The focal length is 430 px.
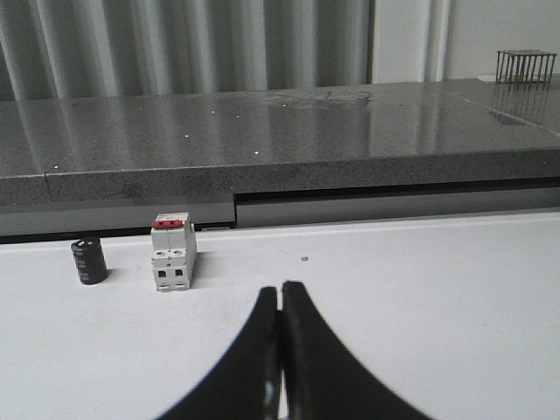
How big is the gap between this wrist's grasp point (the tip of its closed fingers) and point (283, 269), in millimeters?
383

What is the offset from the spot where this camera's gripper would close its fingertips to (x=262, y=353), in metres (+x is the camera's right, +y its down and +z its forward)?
(-0.006, -0.004, -0.037)

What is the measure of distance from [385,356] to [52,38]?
998 mm

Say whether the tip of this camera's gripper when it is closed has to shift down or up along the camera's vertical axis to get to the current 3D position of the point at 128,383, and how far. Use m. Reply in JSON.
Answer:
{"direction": "down", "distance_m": 0.117}

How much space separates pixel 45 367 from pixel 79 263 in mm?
127

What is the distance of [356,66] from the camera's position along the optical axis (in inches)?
41.35

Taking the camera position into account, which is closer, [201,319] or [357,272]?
[201,319]

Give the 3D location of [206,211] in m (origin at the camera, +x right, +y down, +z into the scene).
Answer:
(-0.096, 0.015, 0.580)

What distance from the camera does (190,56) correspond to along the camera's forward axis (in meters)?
1.045

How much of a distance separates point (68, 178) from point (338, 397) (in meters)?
0.547

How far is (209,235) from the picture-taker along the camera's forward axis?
577 millimetres

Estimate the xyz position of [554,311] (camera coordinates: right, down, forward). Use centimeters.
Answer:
(26.2, 10.6, 41.1)

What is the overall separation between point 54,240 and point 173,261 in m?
0.238

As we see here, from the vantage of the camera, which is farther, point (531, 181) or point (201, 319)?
point (531, 181)

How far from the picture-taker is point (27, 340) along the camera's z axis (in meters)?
0.403

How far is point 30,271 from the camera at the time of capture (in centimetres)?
51.7

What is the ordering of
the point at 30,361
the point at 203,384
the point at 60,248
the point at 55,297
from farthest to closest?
the point at 60,248
the point at 55,297
the point at 30,361
the point at 203,384

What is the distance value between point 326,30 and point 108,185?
0.686 meters

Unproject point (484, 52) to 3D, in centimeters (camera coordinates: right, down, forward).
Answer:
(51.1, -36.5, 107.3)

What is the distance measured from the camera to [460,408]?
31.8 centimetres

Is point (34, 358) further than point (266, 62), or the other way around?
point (266, 62)

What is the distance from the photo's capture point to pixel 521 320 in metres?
0.403

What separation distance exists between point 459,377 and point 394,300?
0.104 metres

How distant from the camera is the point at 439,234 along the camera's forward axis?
0.557 metres

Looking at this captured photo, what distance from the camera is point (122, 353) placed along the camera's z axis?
0.383 m

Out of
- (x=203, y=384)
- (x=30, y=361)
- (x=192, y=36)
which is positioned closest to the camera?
(x=203, y=384)

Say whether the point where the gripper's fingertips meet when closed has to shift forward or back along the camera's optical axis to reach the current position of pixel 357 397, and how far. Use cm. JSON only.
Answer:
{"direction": "back", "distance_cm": 5.2}
